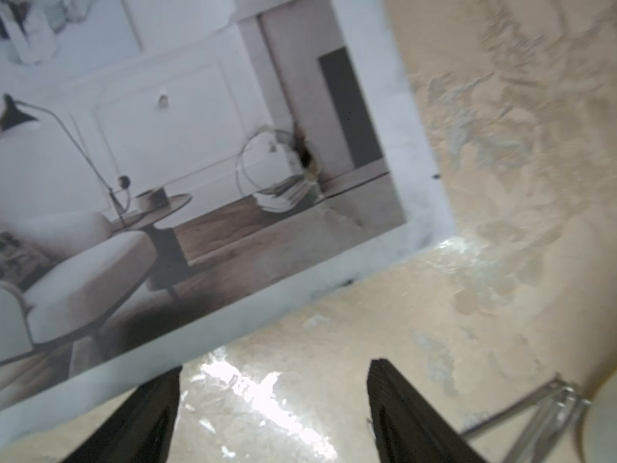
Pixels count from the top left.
> which one closer to camera, the spot at pixel (408, 307) or the spot at pixel (587, 176)?
spot at pixel (408, 307)
> which one closer to camera, the spot at pixel (581, 174) or the spot at pixel (346, 323)?
spot at pixel (346, 323)
> which one closer to camera, the spot at pixel (381, 416) or the spot at pixel (467, 235)?
spot at pixel (381, 416)
> Has the spot at pixel (473, 320) got more than 14 inches of space between it and the camera?
No.
> I'd like to know the distance between the spot at pixel (408, 307) and the spot at pixel (467, 235). Report lengths in inches. Just the number.
1.8
